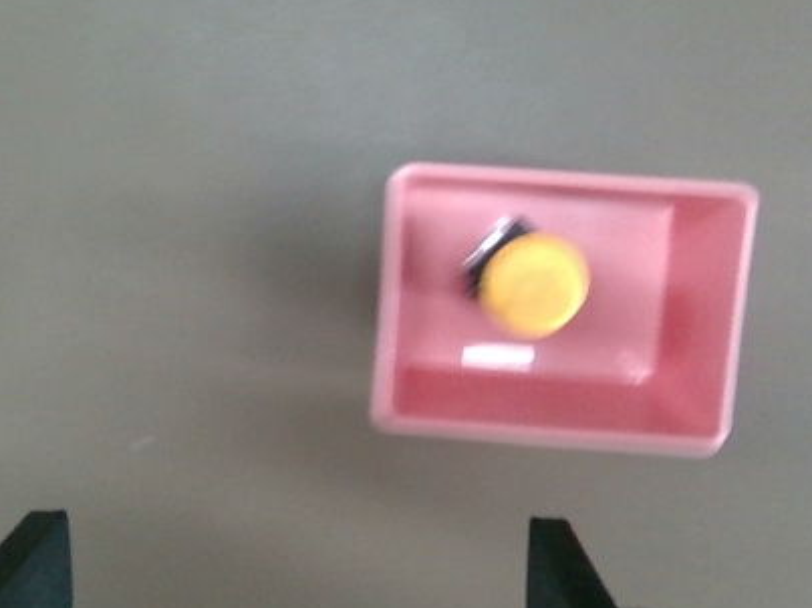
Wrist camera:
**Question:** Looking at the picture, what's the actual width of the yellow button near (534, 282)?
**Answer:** 4.2 centimetres

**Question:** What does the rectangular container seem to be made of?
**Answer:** Smooth, shiny plastic

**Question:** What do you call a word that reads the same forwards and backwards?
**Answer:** A palindrome

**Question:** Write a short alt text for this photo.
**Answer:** Pink bin holding a round yellow-topped object

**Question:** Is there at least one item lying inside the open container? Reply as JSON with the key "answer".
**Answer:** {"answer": "yes"}

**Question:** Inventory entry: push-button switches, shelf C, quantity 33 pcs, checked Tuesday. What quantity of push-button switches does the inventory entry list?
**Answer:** The entry lists 33 pcs of push-button switches.

